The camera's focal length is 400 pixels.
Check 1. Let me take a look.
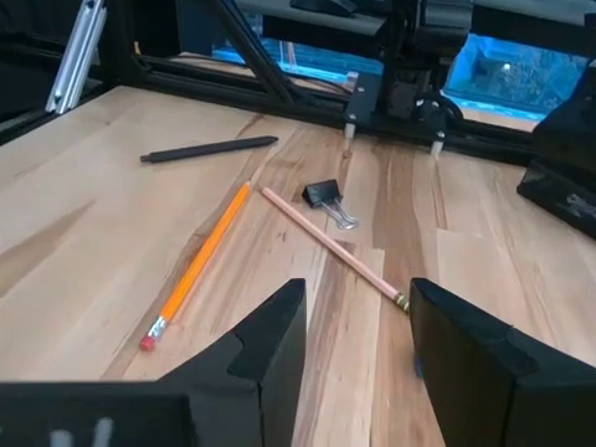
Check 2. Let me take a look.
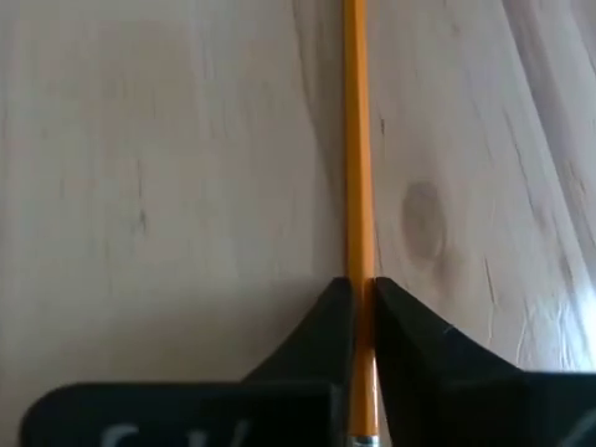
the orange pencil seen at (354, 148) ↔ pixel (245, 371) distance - 56 mm
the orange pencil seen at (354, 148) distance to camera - 98 mm
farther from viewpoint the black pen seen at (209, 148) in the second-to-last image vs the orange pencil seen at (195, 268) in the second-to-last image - the black pen
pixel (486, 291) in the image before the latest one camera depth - 292 mm
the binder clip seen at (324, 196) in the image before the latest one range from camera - 359 mm
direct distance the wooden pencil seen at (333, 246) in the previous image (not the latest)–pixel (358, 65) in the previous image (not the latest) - 597 mm
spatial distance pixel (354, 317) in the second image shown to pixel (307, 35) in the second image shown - 71 mm
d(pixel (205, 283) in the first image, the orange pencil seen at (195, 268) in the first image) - 12 mm
